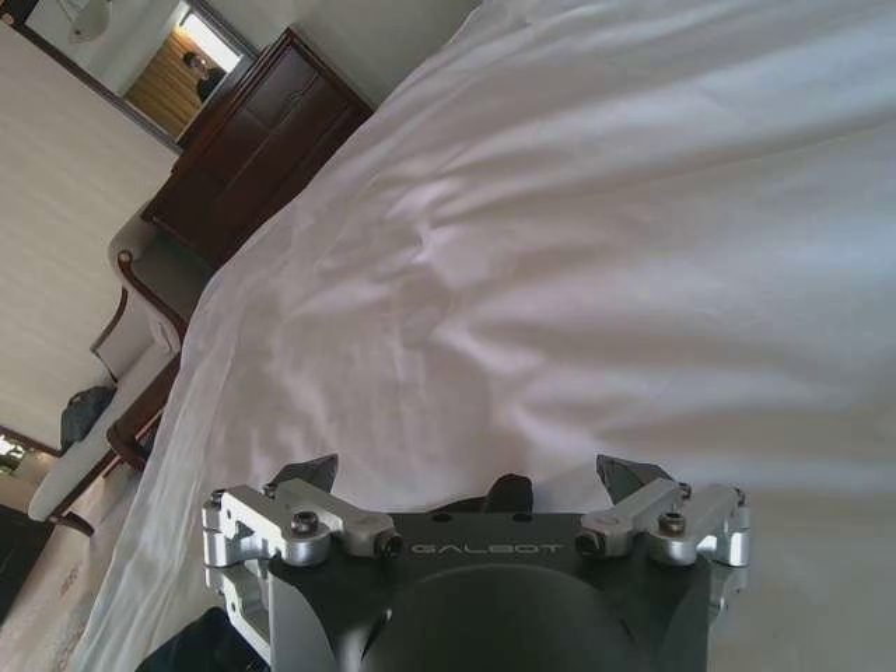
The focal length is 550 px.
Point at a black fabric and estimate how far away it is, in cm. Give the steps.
Position in the image: (86, 406)
Opposite edges: (60, 442), (100, 386)
Apparent size = √((100 − 60)² + (442 − 386)²) = 69 px
Physical size ≈ 42.4 cm
Depth = focal length × physical size ÷ apparent size = 550 × 42.4 ÷ 69 = 338.0 cm
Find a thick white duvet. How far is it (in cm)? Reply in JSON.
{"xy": [605, 234], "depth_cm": 37.1}
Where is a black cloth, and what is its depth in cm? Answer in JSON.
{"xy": [206, 87], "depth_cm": 283.8}
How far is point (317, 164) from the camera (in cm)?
268.9
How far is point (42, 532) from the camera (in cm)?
417.8
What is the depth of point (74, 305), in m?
3.37
